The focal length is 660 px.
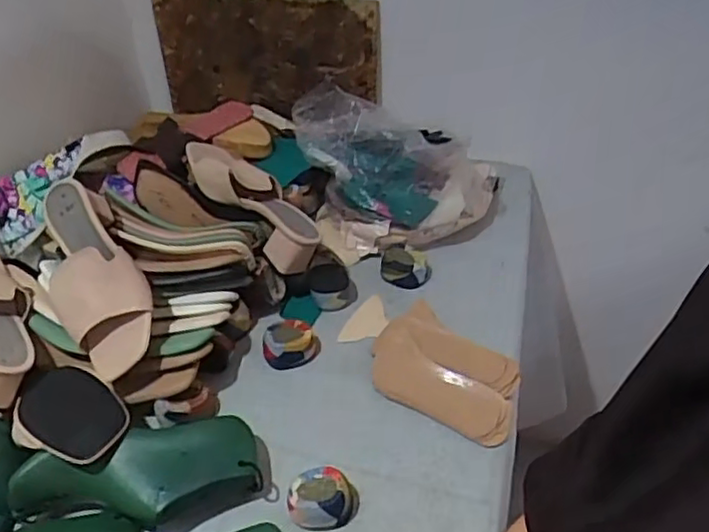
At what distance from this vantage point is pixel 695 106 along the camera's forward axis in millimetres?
911

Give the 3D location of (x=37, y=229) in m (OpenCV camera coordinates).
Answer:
(-0.387, -0.045, 0.804)

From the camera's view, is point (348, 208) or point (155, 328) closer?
point (155, 328)

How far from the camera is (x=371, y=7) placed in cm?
81.5

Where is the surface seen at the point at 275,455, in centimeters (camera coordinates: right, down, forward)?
(-8.2, 19.7, 68.5)

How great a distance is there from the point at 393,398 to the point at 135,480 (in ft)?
0.92

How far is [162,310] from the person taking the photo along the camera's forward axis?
29.93 inches

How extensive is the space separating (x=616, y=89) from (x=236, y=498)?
0.68 m

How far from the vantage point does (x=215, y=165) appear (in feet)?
2.73

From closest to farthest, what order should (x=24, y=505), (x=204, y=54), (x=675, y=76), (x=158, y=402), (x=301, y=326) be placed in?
(x=24, y=505), (x=158, y=402), (x=301, y=326), (x=675, y=76), (x=204, y=54)

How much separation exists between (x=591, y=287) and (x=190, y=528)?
29.76 inches

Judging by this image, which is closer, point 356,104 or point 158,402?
point 158,402

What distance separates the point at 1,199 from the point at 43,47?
0.38 m

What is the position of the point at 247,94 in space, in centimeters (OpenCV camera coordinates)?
(-17.5, -28.1, 107.9)

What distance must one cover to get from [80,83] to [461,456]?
88.0 centimetres

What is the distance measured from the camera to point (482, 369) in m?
0.74

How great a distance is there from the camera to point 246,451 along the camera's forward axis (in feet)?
2.10

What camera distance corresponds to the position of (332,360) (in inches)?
30.58

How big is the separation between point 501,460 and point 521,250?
0.35 meters

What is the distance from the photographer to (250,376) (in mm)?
773

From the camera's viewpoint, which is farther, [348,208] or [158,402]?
[348,208]

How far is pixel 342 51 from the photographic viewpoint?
90.4 cm

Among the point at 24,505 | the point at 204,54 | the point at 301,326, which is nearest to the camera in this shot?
the point at 24,505
